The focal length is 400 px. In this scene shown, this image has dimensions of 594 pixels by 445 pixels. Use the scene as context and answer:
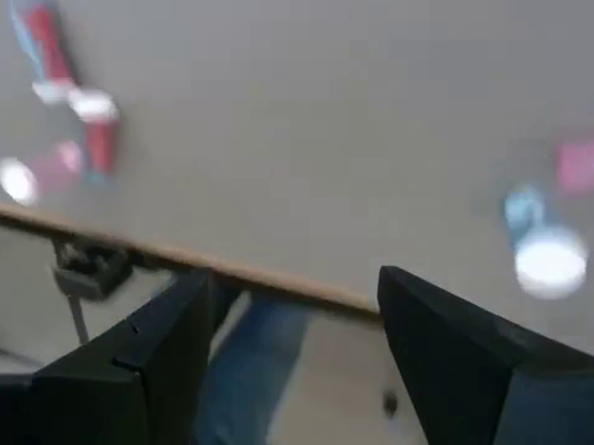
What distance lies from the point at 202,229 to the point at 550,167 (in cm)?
22.6

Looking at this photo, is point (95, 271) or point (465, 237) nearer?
point (465, 237)

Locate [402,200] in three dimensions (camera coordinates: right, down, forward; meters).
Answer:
(0.064, -0.013, 0.251)

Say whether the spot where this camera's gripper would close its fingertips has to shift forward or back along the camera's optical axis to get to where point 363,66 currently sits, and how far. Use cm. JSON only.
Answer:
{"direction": "forward", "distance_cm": 11.1}

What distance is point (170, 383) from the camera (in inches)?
2.79

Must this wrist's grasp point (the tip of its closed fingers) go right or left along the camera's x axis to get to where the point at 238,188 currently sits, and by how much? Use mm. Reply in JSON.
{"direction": "left", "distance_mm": 44}

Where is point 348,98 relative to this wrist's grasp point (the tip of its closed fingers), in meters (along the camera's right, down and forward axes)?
(0.026, -0.088, 0.121)

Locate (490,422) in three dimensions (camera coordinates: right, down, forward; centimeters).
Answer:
(3.0, 3.1, 6.5)

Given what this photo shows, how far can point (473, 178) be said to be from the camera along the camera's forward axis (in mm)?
232

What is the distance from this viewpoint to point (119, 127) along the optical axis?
0.285m

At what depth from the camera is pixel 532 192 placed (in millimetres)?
226

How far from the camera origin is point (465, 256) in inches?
10.08

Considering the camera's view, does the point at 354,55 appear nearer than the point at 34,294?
Yes

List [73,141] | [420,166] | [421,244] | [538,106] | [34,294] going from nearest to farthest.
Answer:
[538,106] → [420,166] → [421,244] → [73,141] → [34,294]

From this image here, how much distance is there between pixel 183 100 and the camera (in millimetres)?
261

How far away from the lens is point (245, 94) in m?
0.247

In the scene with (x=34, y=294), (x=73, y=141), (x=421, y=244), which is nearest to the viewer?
(x=421, y=244)

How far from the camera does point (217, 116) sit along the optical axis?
0.850ft

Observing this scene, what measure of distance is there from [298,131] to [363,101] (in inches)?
1.67

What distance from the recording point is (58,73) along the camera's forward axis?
0.266 m

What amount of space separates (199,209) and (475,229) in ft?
0.612

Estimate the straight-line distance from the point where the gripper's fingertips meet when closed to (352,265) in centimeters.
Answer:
17.8

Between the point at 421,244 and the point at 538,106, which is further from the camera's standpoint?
the point at 421,244

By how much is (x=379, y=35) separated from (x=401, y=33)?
0.011m

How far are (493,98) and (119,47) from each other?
226 millimetres

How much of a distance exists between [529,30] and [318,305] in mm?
212

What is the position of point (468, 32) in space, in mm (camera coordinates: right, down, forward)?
(83, -92, 200)
